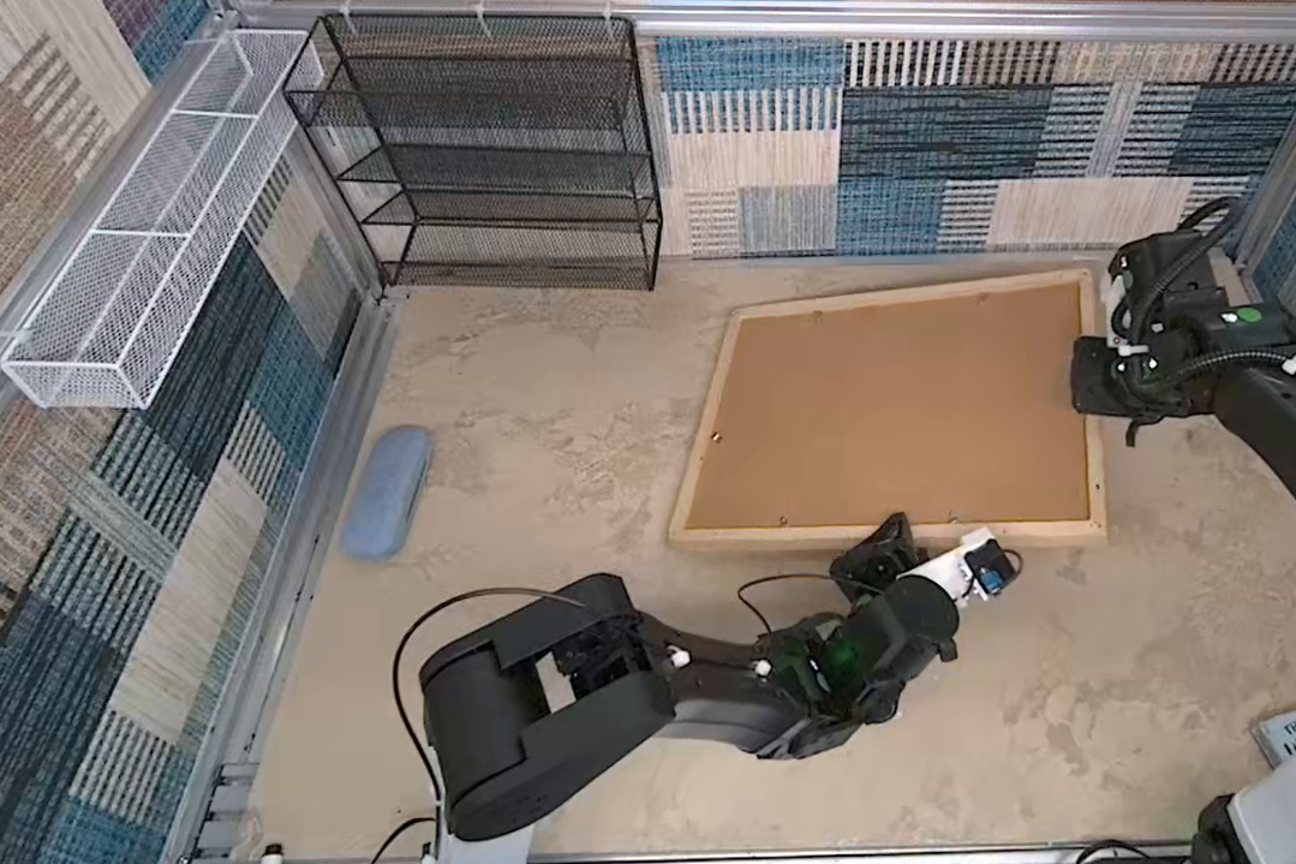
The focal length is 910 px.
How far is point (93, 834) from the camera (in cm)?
75.3
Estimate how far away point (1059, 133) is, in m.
1.143
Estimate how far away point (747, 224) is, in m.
1.237
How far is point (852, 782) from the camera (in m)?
0.823
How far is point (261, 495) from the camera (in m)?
1.006
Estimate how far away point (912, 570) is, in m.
0.772
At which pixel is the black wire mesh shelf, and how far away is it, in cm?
(473, 148), 112.1 cm
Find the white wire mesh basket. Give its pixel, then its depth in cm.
(97, 334), 71.1 cm
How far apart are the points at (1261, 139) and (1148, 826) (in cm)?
81.4
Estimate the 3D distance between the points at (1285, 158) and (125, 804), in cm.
139.0
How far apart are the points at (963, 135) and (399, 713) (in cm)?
90.7
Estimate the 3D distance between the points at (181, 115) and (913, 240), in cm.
85.5
